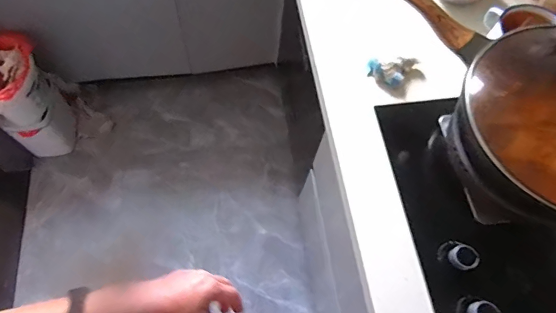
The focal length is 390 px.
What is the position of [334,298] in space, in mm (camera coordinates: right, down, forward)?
(191, 496, 1373)

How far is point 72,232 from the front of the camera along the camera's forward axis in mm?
1517

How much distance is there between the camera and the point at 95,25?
146.5cm

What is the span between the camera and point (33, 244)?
1503mm

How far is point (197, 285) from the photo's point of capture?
0.460 meters

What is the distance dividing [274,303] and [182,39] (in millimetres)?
1169

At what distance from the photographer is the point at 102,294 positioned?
0.424 metres

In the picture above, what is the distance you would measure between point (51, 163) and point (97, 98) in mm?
348

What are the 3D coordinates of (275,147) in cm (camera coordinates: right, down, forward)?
(-1.8, -3.8, 176.4)

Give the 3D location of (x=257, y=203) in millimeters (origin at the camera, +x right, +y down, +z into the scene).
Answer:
(-88, 192, 1588)

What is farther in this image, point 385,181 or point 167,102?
point 167,102

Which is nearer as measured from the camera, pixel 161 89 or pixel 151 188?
pixel 151 188

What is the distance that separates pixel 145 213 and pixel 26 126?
1.824 ft

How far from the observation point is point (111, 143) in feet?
5.538

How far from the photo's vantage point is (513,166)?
637mm

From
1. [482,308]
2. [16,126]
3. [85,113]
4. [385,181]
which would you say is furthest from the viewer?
[85,113]

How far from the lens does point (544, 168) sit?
0.650 metres

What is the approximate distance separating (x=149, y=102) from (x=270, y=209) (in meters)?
0.755

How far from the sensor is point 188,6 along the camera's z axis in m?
1.589

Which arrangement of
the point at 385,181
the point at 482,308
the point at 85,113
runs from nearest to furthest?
the point at 482,308
the point at 385,181
the point at 85,113

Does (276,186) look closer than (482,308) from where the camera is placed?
No

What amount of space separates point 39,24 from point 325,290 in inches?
55.67

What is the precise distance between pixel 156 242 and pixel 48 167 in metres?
0.598
